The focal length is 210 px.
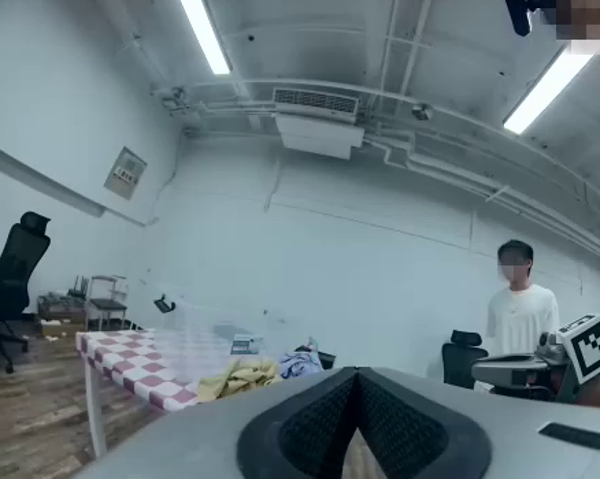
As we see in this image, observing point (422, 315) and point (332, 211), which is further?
point (332, 211)

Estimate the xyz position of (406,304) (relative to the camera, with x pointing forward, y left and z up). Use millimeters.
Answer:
(1994, -1155, -714)

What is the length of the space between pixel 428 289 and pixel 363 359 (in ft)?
3.57

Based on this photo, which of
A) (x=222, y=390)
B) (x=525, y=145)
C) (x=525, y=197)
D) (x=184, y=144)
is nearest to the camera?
(x=222, y=390)

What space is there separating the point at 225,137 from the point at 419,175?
9.353 feet

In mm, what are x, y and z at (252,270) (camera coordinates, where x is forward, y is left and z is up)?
(2455, 560, -353)

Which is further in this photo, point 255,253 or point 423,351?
point 255,253

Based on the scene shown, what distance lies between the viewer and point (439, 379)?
64.95 inches

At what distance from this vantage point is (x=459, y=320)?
5.879 feet

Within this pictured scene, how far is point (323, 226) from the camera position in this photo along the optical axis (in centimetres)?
244.4

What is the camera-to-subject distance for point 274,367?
25.22 inches

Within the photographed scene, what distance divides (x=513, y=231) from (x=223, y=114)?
14.032 ft

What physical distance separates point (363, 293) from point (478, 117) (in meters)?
2.53

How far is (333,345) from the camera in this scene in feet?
6.68

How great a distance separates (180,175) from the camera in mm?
3116

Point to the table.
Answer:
[134,360]

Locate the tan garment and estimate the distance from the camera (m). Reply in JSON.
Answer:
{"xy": [240, 377], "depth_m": 0.538}

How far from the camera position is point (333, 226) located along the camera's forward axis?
242.0 centimetres

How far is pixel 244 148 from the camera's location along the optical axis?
9.868 feet
